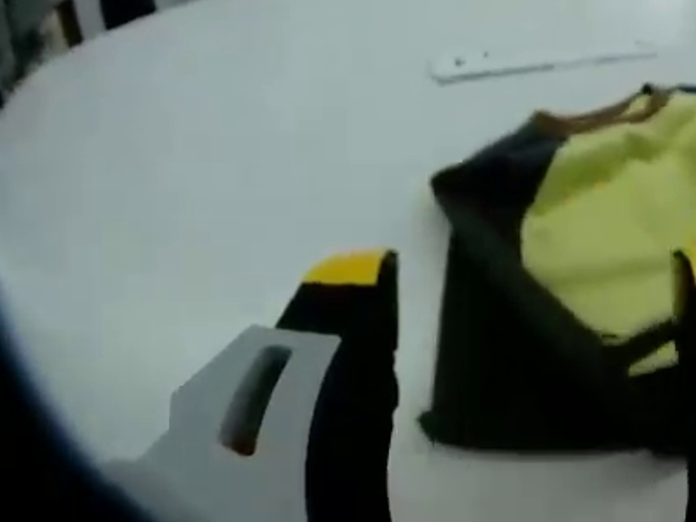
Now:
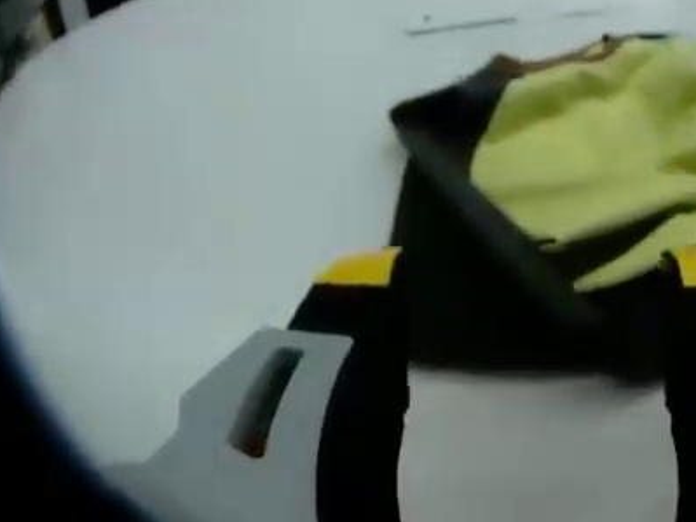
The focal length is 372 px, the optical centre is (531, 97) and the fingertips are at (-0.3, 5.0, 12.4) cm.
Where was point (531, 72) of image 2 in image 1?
[576, 133]
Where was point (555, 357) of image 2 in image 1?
[600, 437]
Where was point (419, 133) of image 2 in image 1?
[464, 206]
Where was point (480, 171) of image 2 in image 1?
[529, 250]
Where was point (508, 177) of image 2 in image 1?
[558, 255]
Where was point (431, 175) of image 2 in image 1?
[482, 259]
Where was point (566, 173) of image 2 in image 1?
[615, 249]
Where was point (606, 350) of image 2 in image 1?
[647, 427]
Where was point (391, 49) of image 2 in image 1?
[422, 95]
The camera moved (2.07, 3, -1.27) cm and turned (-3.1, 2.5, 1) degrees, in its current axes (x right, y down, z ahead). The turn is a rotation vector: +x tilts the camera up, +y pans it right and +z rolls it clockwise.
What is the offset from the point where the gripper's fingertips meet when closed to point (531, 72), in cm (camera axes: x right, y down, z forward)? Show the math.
In image 1: (576, 133)
Lens distortion: small
Corrected for the turn = (576, 133) rotated by (3.1, -2.5, -1) degrees = (560, 112)
Shift in y = 112 − 72 = 40 px
Pixels from centre = 112 − 97 = 15 px
Depth = (focal length × move down − pixels from centre × move ahead) ÷ shift = (372 × 3 − 15 × (-1.27)) ÷ 40 = (1116 − (-19.05)) ÷ 40 = 1135.05 ÷ 40 = 28.4 cm
Right of the camera = (x − centre x) × depth ÷ focal length = (531 − 531) × 28.4 ÷ 372 = 0.0 cm
Down from the camera = (y − centre y) × depth ÷ focal length = (72 − 97) × 28.4 ÷ 372 = -1.9 cm
Offset = (right, down, depth) − fingertips = (0.0, -1.9, 28.4) − (-0.3, 5.0, 12.4) = (0.3, -6.9, 16.0) cm
Between the fingers? no
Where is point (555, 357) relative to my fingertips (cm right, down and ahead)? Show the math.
In image 1: (600, 437)
Lens distortion: too large to triangulate
Depth ≈ 13.1 cm
Right of the camera ≈ 1.0 cm
Down from the camera ≈ 11.1 cm
Offset = (right, down, depth) − fingertips = (1.0, 11.1, 13.1) − (-0.3, 5.0, 12.4) = (1.3, 6.1, 0.7) cm
Between the fingers? no
